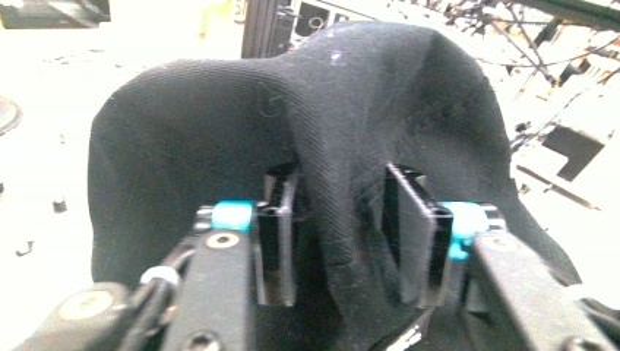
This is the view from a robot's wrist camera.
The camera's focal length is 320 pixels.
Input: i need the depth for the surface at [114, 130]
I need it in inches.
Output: 4.6
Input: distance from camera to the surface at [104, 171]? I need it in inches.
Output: 5.0
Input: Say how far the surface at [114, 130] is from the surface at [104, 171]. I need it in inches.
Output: 0.8
